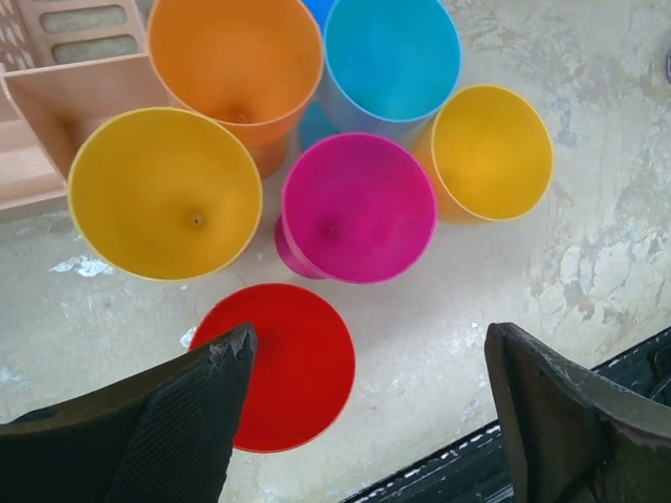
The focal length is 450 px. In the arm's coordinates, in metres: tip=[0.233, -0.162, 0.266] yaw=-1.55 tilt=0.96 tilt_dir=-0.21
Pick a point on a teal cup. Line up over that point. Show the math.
Teal cup: at (391, 58)
Going straight down, the gripper lands at: (331, 319)
Gap right in the image ≈ 0.045 m
Gap up in the image ≈ 0.177 m
Image right, in the arm's axes = (cos(yaw), sin(yaw)) = (cos(-1.55), sin(-1.55)) = (0.021, -1.000)
Image up, in the arm's axes = (-sin(yaw), cos(yaw)) = (1.000, 0.021)
Move = gap right × image right + gap up × image up = 0.045 × (0.021, -1.000) + 0.177 × (1.000, 0.021) = (0.178, -0.041) m
Goal = tip + move = (0.233, -0.162) + (0.178, -0.041) = (0.411, -0.203) m
Length of the move = √(0.178² + (-0.041)²) = 0.183 m
Already lined up (within 0.02 m)? 0.183 ≥ 0.02, so no
